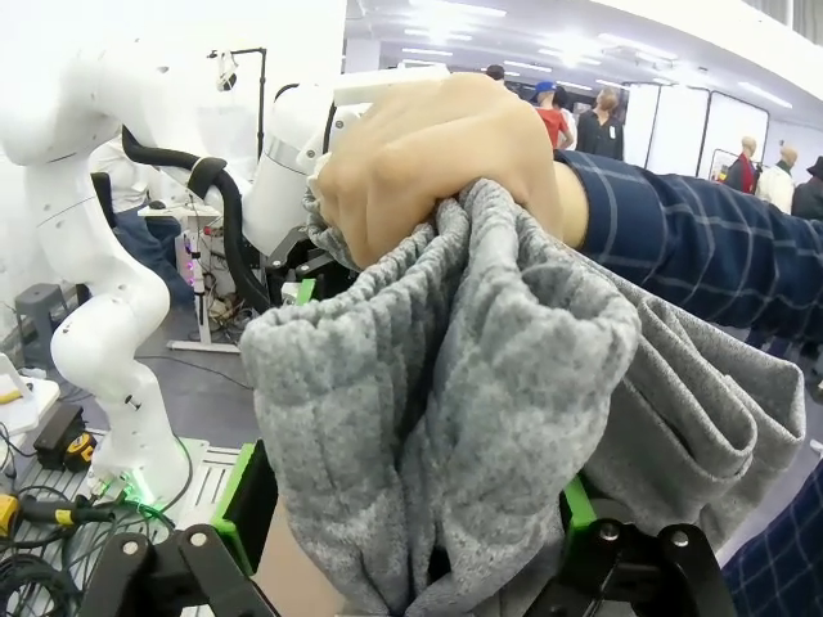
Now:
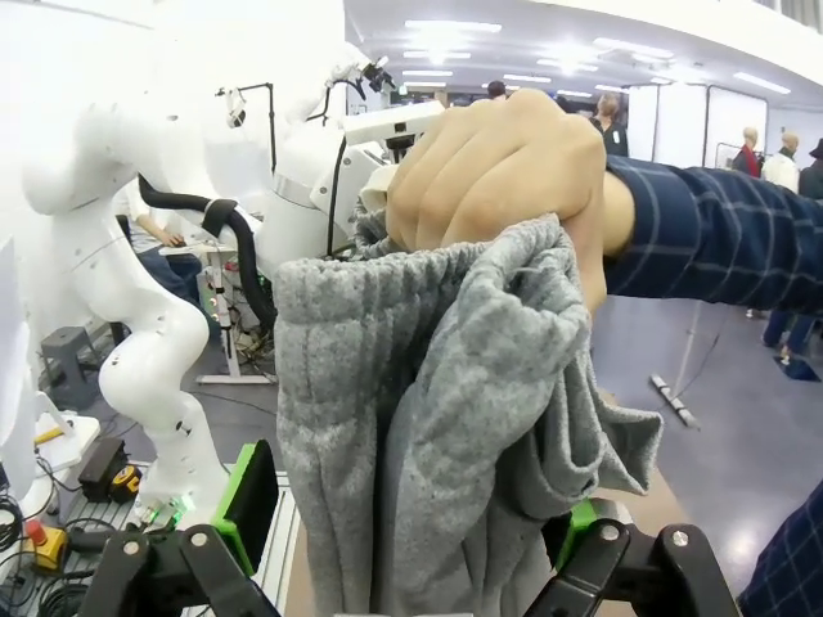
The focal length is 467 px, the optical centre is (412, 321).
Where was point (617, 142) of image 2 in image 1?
[613, 137]
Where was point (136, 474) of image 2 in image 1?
[91, 444]
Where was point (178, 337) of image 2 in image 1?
[135, 308]
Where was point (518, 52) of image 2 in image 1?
[521, 39]
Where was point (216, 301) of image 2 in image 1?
[192, 266]
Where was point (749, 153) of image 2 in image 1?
[745, 162]
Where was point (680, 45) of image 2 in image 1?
[686, 48]
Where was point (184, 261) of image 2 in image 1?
[164, 223]
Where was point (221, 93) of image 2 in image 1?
[214, 55]
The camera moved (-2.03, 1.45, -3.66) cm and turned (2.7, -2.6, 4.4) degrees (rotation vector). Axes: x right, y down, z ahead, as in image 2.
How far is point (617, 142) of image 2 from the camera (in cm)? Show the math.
In image 1: (613, 137)
Lens distortion: too large to triangulate
Depth by eye ≈ 393.2 cm
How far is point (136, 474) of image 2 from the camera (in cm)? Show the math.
In image 1: (91, 444)
Lens distortion: too large to triangulate
Depth by eye ≈ 81.3 cm
